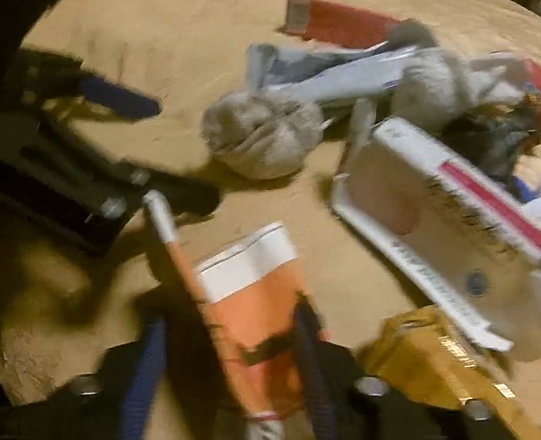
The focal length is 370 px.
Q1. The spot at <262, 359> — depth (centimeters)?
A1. 11.7 cm

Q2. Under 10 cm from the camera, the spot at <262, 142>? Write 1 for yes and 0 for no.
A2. 0

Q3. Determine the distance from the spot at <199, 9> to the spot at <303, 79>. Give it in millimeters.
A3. 219 mm

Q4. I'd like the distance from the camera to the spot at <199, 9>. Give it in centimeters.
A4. 34.5 cm

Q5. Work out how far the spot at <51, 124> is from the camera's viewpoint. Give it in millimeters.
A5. 117 mm

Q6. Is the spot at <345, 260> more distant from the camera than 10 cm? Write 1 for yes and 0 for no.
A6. 1

